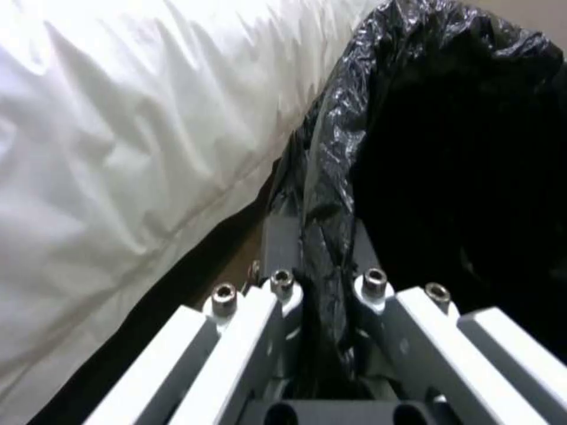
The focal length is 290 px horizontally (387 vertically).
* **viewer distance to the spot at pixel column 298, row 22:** 564 mm
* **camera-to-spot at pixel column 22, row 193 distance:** 201 mm
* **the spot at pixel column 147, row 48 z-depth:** 277 mm
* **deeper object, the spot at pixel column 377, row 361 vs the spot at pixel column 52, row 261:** The spot at pixel column 52, row 261
